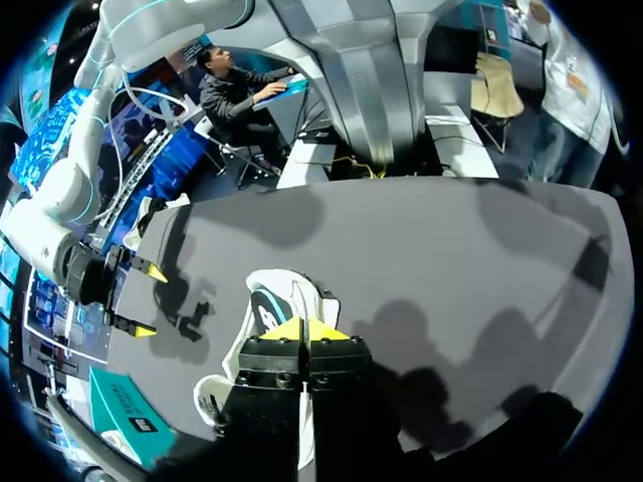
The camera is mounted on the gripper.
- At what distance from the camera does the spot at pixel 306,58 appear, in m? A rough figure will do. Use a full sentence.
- Relative to the camera, the spot at pixel 306,58 sits at a depth of 0.43 metres.
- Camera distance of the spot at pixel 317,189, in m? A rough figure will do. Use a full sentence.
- The z-distance from the camera to the spot at pixel 317,189 is 0.41 metres.
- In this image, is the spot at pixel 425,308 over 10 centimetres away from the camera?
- Yep
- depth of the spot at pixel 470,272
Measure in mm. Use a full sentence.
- The distance from the camera to the spot at pixel 470,272 is 232 millimetres.
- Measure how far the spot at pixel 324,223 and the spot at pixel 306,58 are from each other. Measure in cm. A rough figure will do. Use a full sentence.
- The actual distance between the spot at pixel 324,223 and the spot at pixel 306,58 is close to 48 centimetres.
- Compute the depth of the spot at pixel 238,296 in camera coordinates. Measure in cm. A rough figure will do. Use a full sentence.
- The range from the camera to the spot at pixel 238,296 is 36 centimetres.
